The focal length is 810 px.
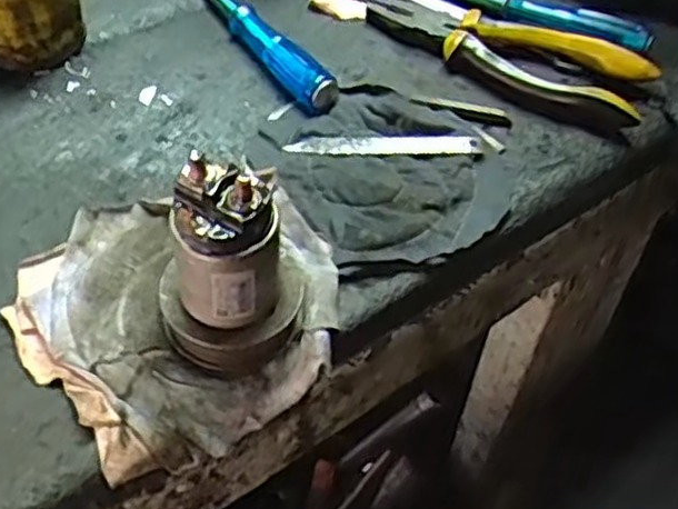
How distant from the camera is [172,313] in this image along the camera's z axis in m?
0.40

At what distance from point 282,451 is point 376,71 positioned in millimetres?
265

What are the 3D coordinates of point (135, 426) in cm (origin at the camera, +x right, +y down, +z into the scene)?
(-9.9, 8.3, 39.1)

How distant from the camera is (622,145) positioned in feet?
1.72

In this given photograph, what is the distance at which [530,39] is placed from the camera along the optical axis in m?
0.57

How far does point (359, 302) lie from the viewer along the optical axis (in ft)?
1.46

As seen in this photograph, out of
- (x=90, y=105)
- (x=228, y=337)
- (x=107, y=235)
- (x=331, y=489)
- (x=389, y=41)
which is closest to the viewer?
(x=228, y=337)

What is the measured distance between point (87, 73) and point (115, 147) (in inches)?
2.80

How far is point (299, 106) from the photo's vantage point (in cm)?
53.8

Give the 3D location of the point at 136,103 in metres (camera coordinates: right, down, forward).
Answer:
(-0.134, -0.099, 0.536)

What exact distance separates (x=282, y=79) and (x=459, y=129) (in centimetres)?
12.4

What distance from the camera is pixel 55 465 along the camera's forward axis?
37.9 cm

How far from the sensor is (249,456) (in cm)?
44.0

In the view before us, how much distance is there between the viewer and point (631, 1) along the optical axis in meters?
0.60

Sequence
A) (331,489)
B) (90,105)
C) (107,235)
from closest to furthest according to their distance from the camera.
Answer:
(107,235)
(90,105)
(331,489)

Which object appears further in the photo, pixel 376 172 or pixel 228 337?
pixel 376 172

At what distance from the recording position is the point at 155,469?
15.47 inches

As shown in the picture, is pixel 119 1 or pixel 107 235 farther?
pixel 119 1

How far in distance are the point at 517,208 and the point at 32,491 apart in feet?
1.01

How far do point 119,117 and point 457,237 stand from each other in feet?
0.76

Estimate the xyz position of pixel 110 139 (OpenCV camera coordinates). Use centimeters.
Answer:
(-14.5, -7.3, 51.4)

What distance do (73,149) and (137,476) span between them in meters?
0.22

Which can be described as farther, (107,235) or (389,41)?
(389,41)
